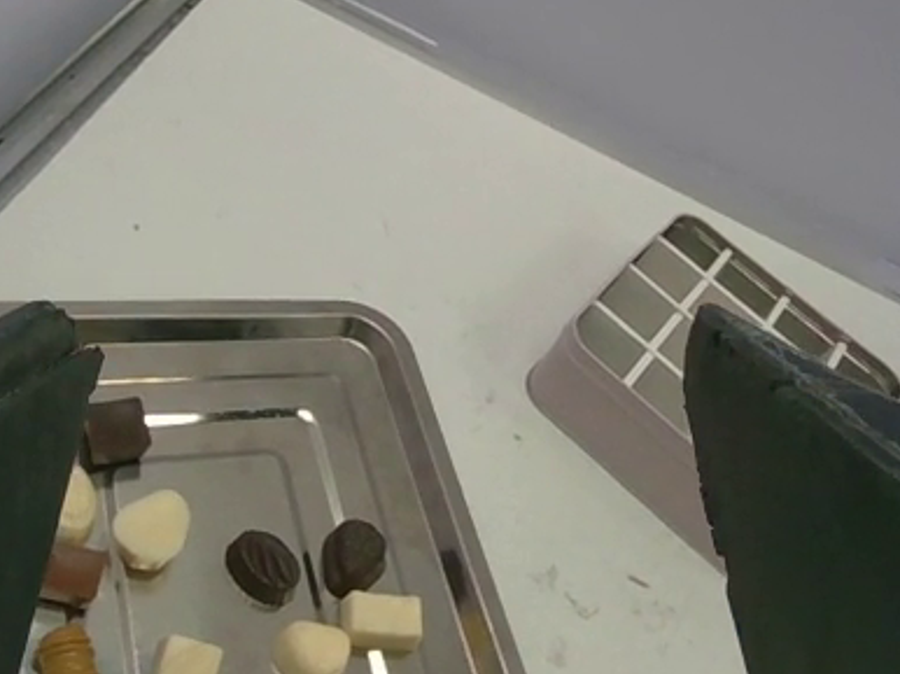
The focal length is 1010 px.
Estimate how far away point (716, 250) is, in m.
0.670
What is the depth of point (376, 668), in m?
0.444
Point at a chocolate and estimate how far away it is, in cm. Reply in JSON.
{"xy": [259, 565], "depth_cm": 44.4}
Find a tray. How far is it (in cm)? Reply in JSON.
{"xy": [280, 390], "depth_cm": 52.9}
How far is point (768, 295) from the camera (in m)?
0.660
